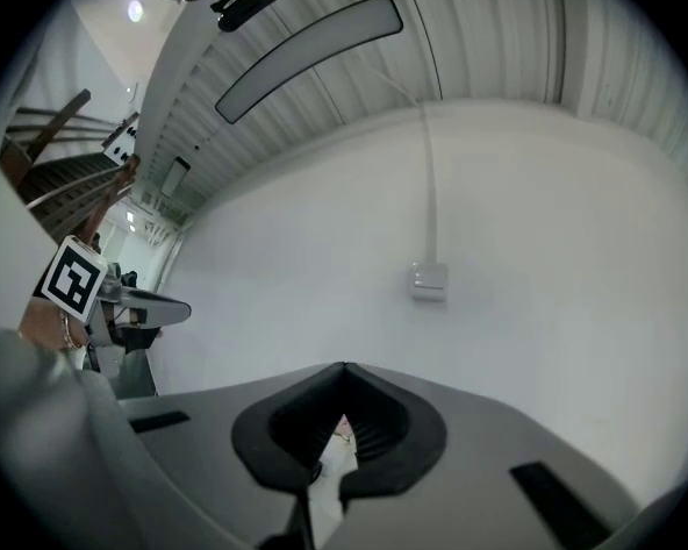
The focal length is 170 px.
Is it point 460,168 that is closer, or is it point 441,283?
point 441,283

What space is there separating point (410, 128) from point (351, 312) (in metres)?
1.00

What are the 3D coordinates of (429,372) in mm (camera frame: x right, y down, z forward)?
(197, 225, 347)

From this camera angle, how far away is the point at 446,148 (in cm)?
59.5

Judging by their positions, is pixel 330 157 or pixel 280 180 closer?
pixel 330 157

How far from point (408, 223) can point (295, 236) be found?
1.584ft

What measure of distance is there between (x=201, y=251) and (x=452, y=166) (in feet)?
6.53

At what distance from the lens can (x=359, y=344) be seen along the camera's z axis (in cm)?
45.0

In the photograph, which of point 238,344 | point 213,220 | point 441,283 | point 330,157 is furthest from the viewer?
point 213,220

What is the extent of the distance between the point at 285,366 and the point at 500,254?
0.72 m

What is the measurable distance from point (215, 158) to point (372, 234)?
7.782ft

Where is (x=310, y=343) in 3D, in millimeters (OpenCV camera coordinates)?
(-103, 212, 516)

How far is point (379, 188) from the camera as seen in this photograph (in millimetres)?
656

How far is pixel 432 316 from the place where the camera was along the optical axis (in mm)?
396

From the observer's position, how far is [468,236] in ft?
1.40

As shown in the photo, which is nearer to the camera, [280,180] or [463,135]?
[463,135]

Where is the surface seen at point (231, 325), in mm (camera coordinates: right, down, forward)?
(-539, 237, 744)

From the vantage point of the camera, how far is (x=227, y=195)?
1782 millimetres

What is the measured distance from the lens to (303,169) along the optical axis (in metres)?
1.04

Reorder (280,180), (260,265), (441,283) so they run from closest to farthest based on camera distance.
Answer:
1. (441,283)
2. (260,265)
3. (280,180)

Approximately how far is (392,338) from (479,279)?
270 millimetres

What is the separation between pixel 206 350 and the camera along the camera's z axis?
0.78m

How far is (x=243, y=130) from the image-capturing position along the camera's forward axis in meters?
1.29
